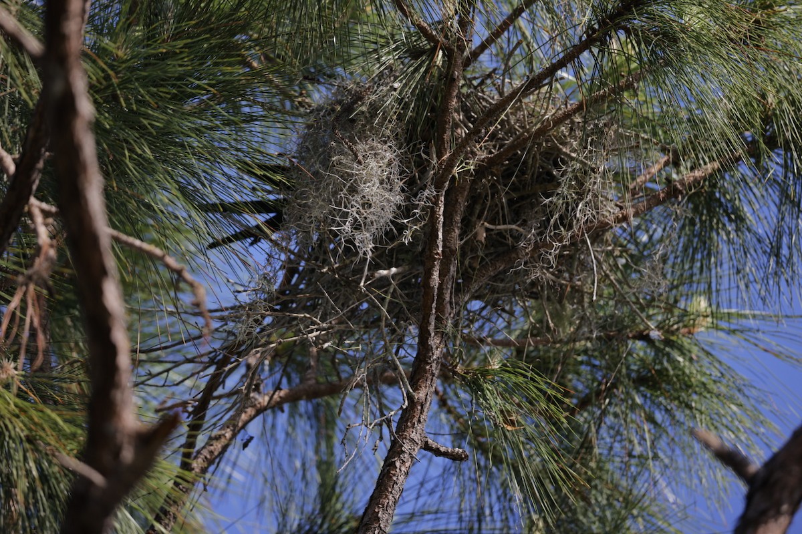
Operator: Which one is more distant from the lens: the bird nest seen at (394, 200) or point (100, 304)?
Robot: Of the bird nest seen at (394, 200) and point (100, 304), the more distant from the viewpoint is the bird nest seen at (394, 200).
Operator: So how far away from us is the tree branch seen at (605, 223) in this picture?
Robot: Looking through the camera, the tree branch seen at (605, 223) is about 1.92 m away.
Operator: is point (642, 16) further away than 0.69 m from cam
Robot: Yes
